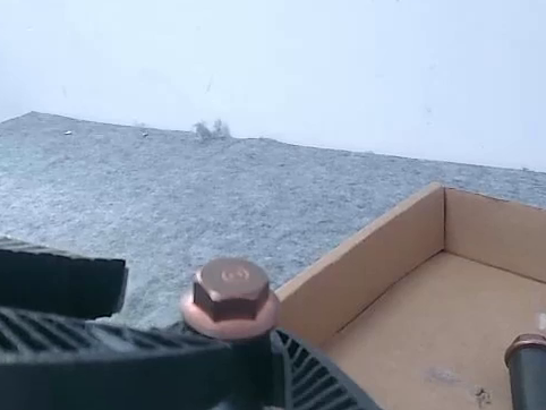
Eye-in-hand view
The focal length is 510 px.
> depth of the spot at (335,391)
Roughly 0.096m
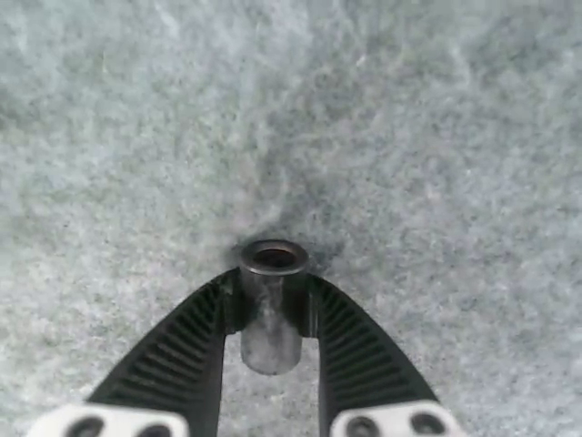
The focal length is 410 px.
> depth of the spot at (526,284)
Roughly 0.127m
